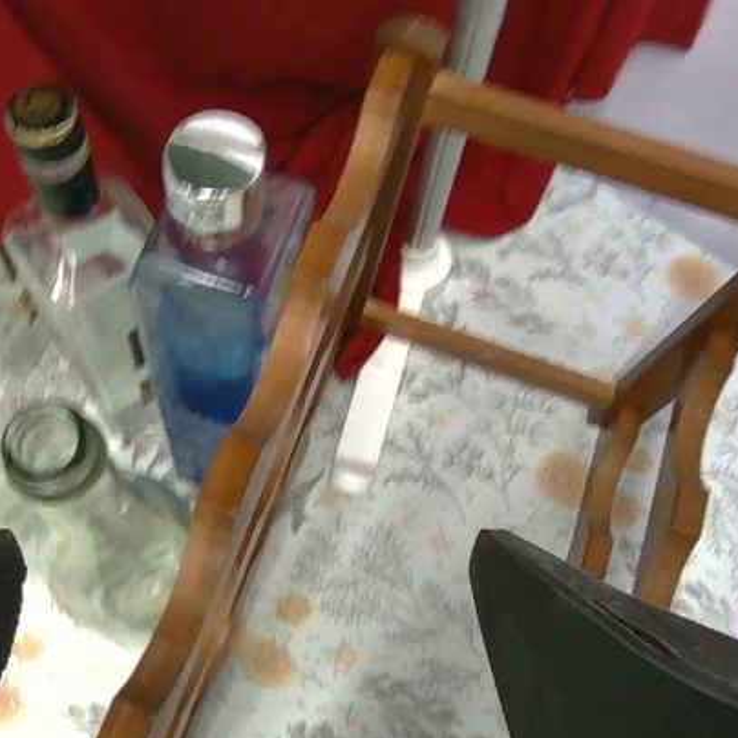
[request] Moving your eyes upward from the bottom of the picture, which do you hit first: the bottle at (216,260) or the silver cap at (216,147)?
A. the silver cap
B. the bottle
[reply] B
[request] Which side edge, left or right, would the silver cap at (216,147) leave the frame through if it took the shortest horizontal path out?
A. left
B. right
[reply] A
